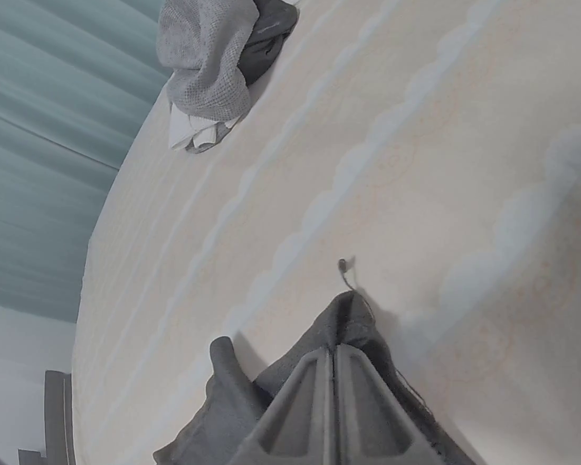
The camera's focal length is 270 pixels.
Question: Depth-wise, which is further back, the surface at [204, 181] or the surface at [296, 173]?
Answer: the surface at [204, 181]

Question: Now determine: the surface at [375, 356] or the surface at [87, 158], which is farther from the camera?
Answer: the surface at [87, 158]

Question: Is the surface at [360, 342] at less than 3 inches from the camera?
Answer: no

